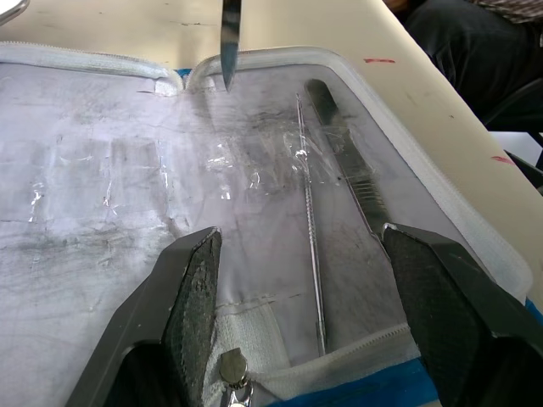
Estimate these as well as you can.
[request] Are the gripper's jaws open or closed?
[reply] Open
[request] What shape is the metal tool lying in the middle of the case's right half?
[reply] Long, thin and straight
[request] Report the depth value at the spot located at x=348, y=173.
[reply] approx. 125 mm
[request] Is the spot located at x=310, y=220 in excess of 53 mm from the lens? Answer yes or no.
[reply] yes
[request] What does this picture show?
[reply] A robot gripper is over an open zippered case with clear plastic inside and a few slim metal tools, on a pale table with a person sitting nearby.
